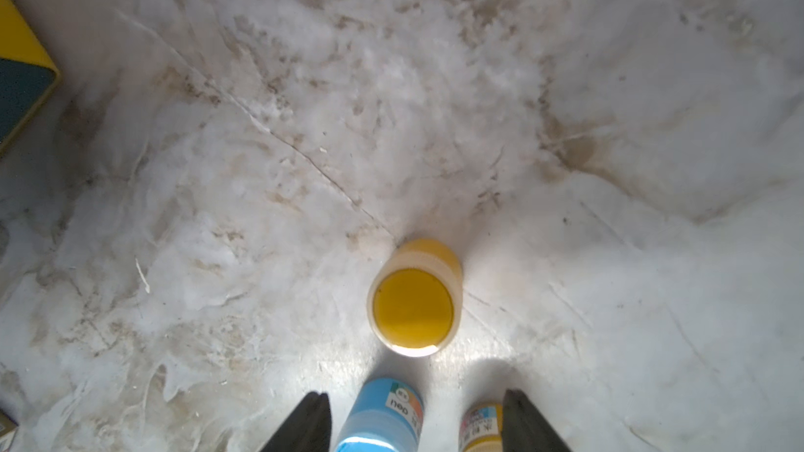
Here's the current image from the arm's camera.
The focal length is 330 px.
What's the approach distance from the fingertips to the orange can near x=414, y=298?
Roughly 28 mm.
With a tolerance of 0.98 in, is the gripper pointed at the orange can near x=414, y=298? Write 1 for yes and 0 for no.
1
